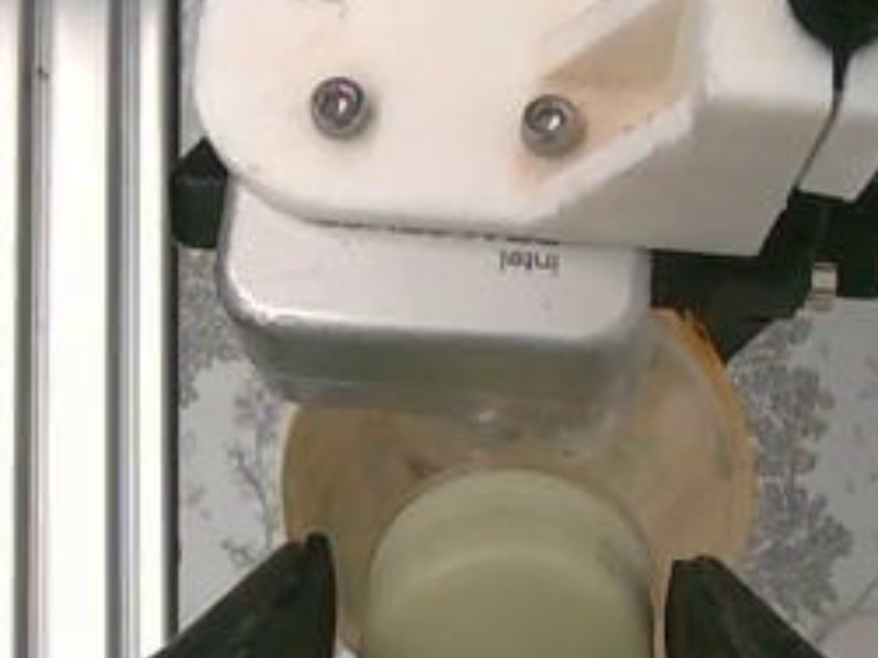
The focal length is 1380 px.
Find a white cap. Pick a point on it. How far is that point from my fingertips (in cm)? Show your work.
Where the fingertips would meet: pixel (497, 581), depth: about 14.9 cm
White cap: pixel (512, 586), depth: about 13.2 cm
Ahead = object depth - fingertip depth = 13.2 - 14.9 = -1.7 cm
Right of the fingertips: about 0.2 cm
Down from the fingertips: about -0.2 cm
Total distance = sqrt(ahead^2 + right^2 + down^2) = sqrt((-1.7)^2 + 0.2^2 + (-0.2)^2) = 1.7 cm
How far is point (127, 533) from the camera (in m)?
0.459
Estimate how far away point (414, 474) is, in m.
0.151
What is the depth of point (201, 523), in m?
0.462
